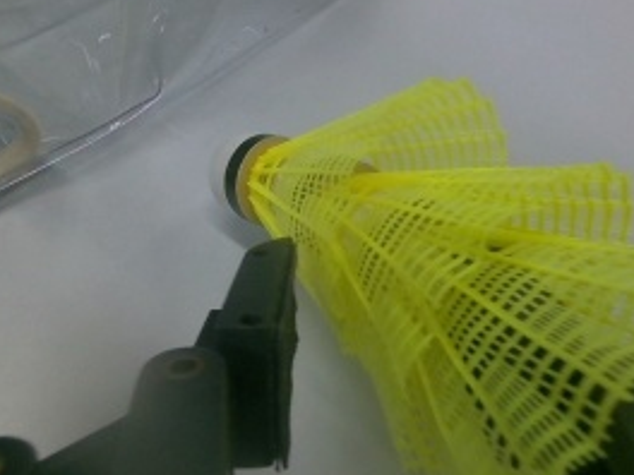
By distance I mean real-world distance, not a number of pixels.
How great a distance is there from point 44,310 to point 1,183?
6.2 cm

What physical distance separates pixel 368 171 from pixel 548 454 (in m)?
0.07

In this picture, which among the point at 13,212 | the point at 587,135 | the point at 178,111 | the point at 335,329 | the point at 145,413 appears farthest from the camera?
the point at 178,111

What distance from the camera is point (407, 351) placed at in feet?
0.28

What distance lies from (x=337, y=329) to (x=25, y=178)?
0.14 m

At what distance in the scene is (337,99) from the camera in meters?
0.20

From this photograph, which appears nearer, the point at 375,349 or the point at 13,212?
the point at 375,349

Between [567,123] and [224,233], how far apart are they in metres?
0.12

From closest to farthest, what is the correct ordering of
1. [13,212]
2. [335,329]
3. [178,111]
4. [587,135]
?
[335,329]
[587,135]
[13,212]
[178,111]

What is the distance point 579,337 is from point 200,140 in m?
0.16

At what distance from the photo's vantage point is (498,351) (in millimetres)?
72

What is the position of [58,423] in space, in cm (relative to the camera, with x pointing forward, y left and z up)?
(13.5, 6.7, -4.8)

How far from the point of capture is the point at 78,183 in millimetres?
193

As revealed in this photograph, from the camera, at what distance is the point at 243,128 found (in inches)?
7.69

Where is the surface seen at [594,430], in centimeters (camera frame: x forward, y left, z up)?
(6.0, -3.3, -2.3)

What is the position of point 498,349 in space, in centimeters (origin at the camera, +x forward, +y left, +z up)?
(7.2, -2.5, -1.6)

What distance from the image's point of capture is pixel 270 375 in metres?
0.07

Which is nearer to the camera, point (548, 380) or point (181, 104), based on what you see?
point (548, 380)

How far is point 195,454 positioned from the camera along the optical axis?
55mm

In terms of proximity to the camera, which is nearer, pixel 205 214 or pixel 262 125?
pixel 205 214

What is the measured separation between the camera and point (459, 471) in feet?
0.25

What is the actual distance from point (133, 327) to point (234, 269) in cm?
3.3

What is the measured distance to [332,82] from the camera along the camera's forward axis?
203mm
